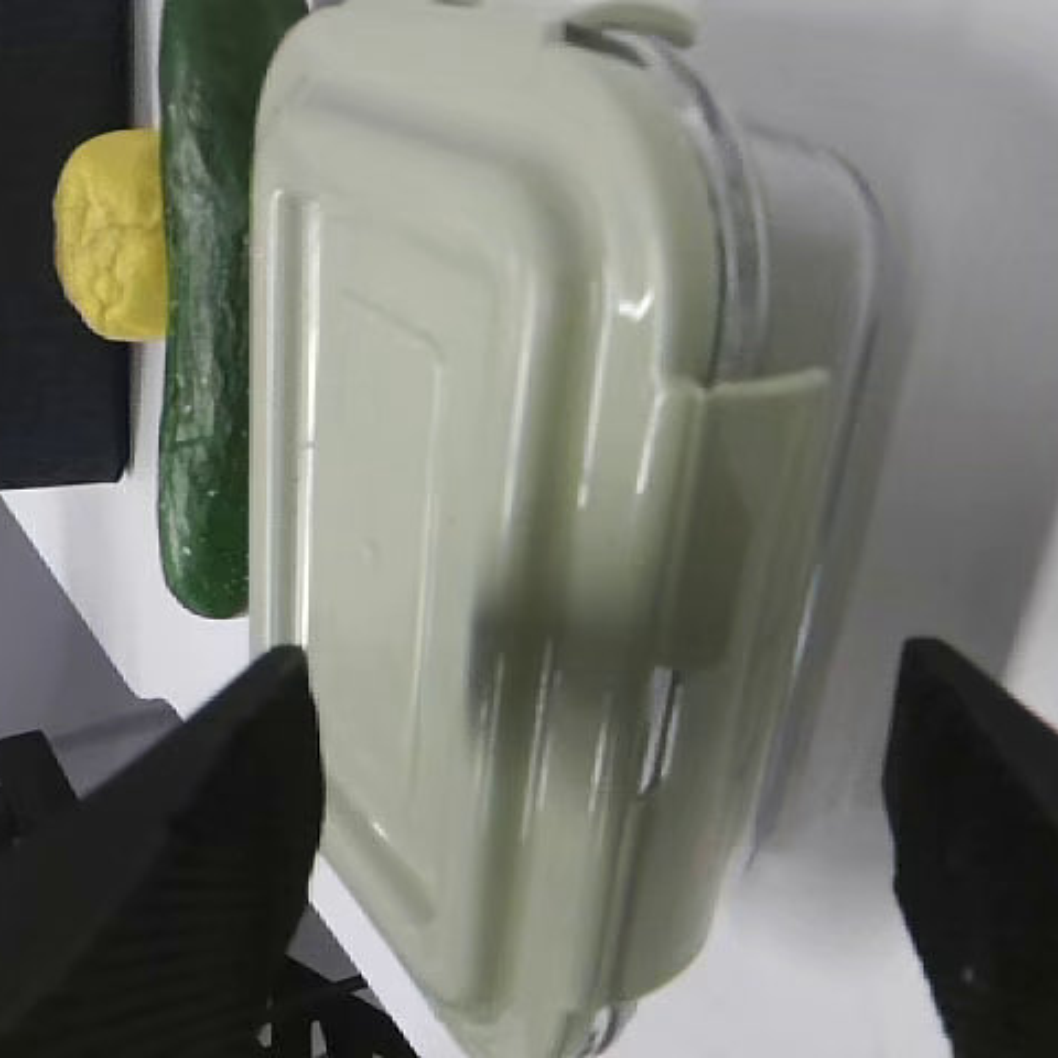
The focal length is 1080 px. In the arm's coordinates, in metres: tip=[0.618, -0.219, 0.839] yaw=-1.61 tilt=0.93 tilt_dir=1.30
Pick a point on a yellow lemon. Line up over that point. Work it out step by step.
Yellow lemon: at (109, 243)
Where the gripper would land: (643, 699)
Error right in the picture ≈ -0.249 m
Error up in the picture ≈ 0.047 m
Picture right, in the arm's axes = (cos(yaw), sin(yaw)) = (cos(-1.61), sin(-1.61)) = (-0.039, -0.999)
Picture up, in the arm's axes = (-sin(yaw), cos(yaw)) = (0.999, -0.039)
Move = error right × picture right + error up × picture up = -0.249 × (-0.039, -0.999) + 0.047 × (0.999, -0.039) = (0.057, 0.247) m
Goal = tip + move = (0.618, -0.219) + (0.057, 0.247) = (0.675, 0.028) m
Distance to move = √(0.057² + 0.247²) = 0.253 m
Lined up already (within 0.02 m)? 0.253 ≥ 0.02, so no
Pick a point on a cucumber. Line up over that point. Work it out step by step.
Cucumber: at (217, 42)
Where the gripper would land: (643, 699)
Error right in the picture ≈ -0.169 m
Error up in the picture ≈ 0.092 m
Picture right, in the arm's axes = (cos(yaw), sin(yaw)) = (cos(-1.61), sin(-1.61)) = (-0.039, -0.999)
Picture up, in the arm's axes = (-sin(yaw), cos(yaw)) = (0.999, -0.039)
Move = error right × picture right + error up × picture up = -0.169 × (-0.039, -0.999) + 0.092 × (0.999, -0.039) = (0.098, 0.165) m
Goal = tip + move = (0.618, -0.219) + (0.098, 0.165) = (0.716, -0.054) m
Distance to move = √(0.098² + 0.165²) = 0.192 m
Lined up already (within 0.02 m)? 0.192 ≥ 0.02, so no
